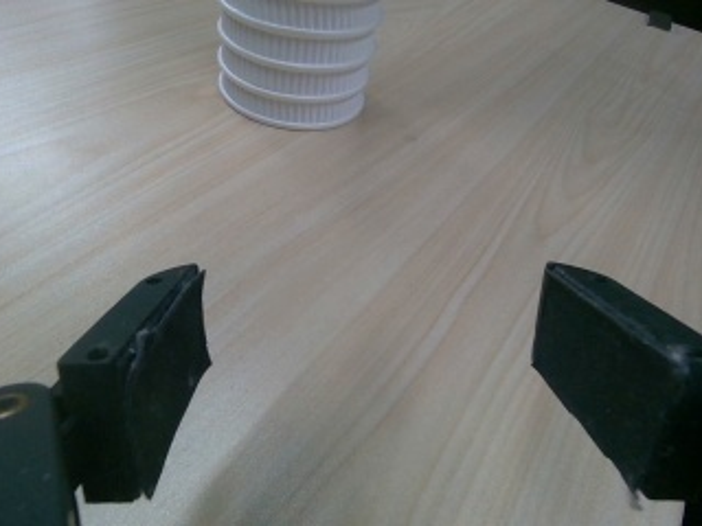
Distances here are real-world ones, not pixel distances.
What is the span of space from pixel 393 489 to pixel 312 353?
4.5 centimetres

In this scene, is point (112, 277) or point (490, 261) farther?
point (490, 261)

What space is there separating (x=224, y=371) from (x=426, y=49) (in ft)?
0.92

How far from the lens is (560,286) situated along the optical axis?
9.0 cm

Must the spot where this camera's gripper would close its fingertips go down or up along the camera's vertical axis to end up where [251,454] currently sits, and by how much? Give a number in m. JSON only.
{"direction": "down", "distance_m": 0.044}

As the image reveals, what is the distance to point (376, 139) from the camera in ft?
0.79

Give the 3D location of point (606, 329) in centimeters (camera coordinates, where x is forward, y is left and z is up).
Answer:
(7.8, -4.1, -1.1)

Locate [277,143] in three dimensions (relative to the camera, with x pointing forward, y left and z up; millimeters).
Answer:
(222, 35, 56)

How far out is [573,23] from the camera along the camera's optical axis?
44.3cm

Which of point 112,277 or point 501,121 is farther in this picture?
point 501,121

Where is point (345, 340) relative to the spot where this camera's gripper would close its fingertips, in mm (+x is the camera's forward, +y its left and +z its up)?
(41, 6, -19)

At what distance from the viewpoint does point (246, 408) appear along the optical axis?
132 millimetres

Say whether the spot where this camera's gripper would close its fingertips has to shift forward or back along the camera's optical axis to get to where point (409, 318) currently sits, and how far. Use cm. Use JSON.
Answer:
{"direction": "forward", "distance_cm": 5.2}

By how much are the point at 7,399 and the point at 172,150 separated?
16.3 cm

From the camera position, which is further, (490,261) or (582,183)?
(582,183)

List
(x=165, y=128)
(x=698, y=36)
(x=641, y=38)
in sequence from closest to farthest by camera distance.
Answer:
(x=165, y=128) → (x=641, y=38) → (x=698, y=36)

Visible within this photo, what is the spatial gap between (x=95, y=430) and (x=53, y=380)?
0.260 ft

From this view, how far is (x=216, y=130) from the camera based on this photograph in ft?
0.72

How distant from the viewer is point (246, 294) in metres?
0.16

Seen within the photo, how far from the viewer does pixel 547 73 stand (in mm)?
343

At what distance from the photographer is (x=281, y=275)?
16.8 centimetres

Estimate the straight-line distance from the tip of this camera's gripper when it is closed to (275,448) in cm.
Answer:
5.1

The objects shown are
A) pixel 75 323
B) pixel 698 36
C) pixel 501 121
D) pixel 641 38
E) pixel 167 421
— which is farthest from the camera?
pixel 698 36

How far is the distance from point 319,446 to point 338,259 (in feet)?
0.23

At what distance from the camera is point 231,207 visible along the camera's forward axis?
186mm

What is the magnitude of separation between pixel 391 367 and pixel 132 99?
0.592 feet

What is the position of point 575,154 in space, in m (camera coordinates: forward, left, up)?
(0.267, -0.123, 0.060)
